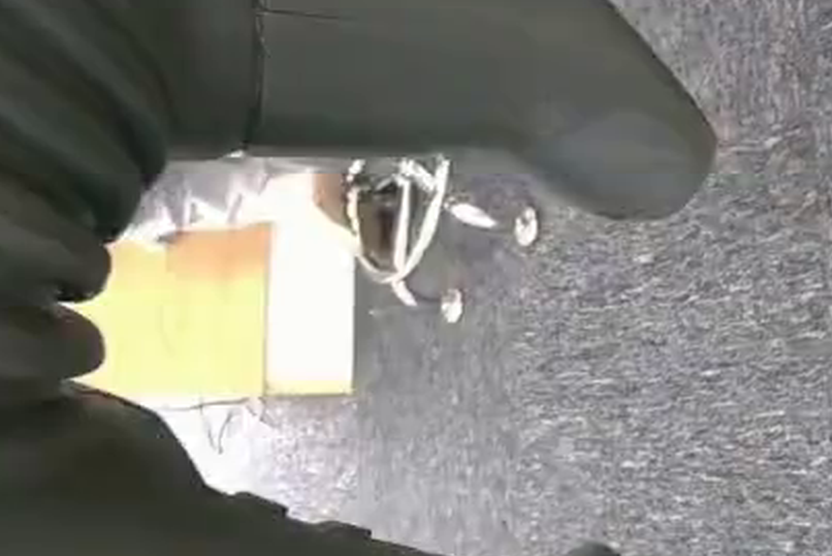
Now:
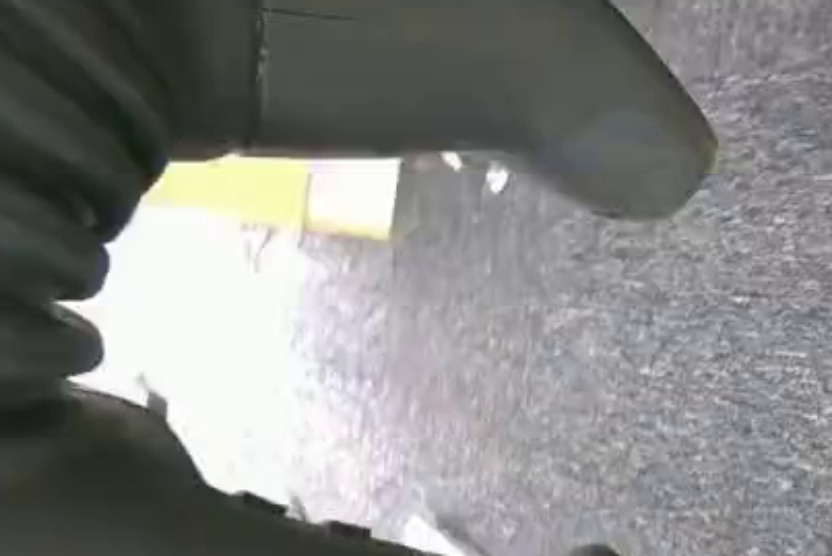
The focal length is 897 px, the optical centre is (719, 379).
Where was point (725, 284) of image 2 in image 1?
[692, 361]
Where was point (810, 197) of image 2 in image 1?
[759, 260]
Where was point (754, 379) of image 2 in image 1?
[738, 447]
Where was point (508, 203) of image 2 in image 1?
[466, 332]
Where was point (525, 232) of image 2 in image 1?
[487, 354]
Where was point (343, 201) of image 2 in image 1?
[301, 363]
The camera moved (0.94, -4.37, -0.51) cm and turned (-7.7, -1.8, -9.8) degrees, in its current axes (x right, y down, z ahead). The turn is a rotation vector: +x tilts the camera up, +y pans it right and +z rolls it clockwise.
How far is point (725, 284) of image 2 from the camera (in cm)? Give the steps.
Match in image 1: (692, 361)
Lens distortion: small
Corrected for the turn = (692, 361) rotated by (7.7, 1.8, 9.8) degrees = (734, 238)
Shift in y = 238 - 284 = -46 px
Pixels from centre = 238 - 379 = -141 px
Depth = (focal length * move down - pixels from centre * move ahead) / shift = (897 * (-4.37) - (-141) * (-0.51)) / (-46) = (-3919.89 - 71.91) / (-46) = -3991.8 / (-46) = 86.8 cm
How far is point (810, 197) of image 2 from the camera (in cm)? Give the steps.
Match in image 1: (759, 260)
Lens distortion: small
Corrected for the turn = (759, 260) rotated by (7.7, 1.8, 9.8) degrees = (819, 146)
Shift in y = 146 - 197 = -51 px
Pixels from centre = 146 - 379 = -233 px
Depth = (focal length * move down - pixels from centre * move ahead) / shift = (897 * (-4.37) - (-233) * (-0.51)) / (-51) = (-3919.89 - 118.83) / (-51) = -4038.72 / (-51) = 79.2 cm
